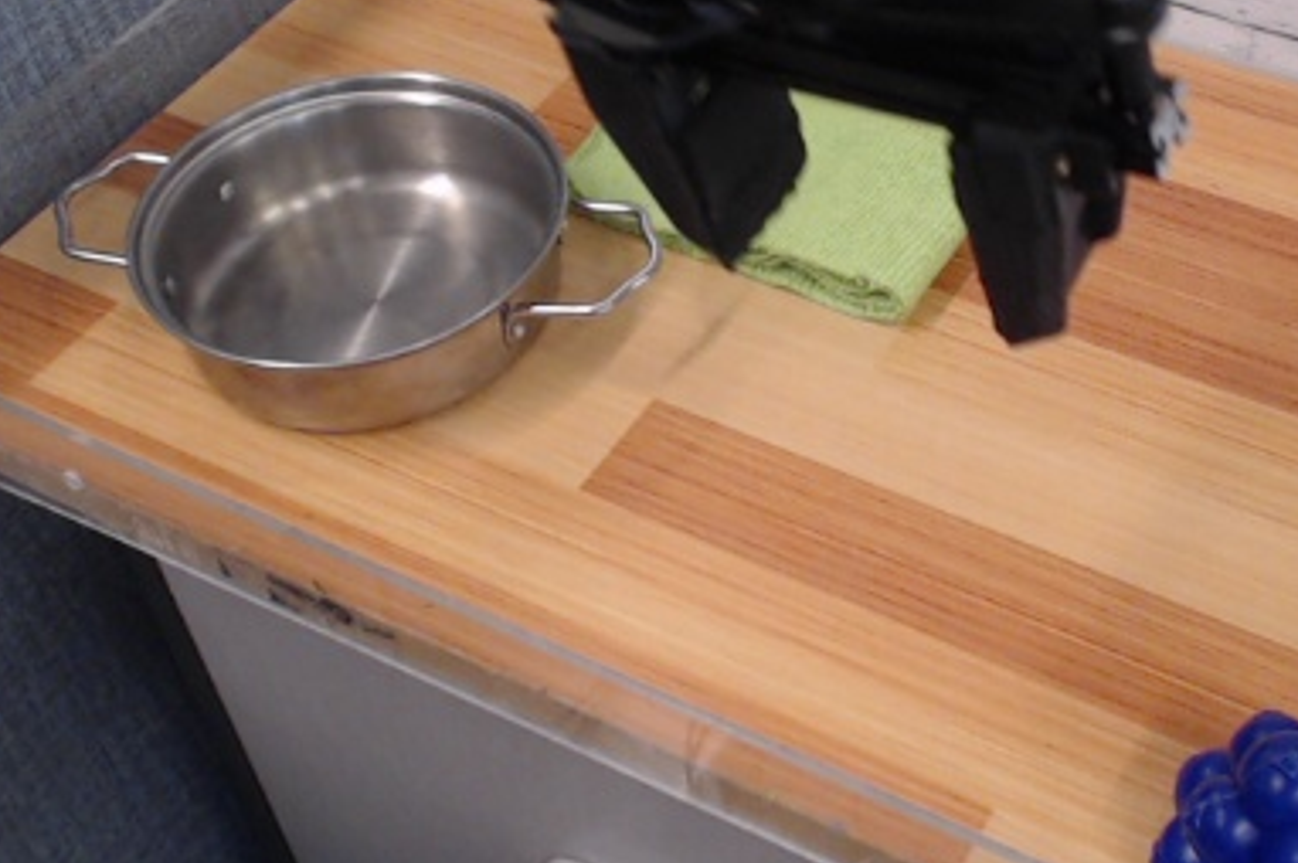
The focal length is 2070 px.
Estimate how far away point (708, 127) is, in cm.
31.1
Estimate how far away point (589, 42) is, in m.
0.291
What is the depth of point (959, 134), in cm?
26.8
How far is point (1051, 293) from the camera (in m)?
0.289
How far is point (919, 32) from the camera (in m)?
0.281
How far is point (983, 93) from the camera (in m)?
0.272
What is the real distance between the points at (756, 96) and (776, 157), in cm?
1.4
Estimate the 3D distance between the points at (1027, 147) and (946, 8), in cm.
2.1
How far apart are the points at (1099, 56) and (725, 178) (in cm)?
7.4
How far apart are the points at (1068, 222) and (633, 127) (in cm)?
7.0
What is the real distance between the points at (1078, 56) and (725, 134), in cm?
7.3
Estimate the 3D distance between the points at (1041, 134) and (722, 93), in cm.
6.9
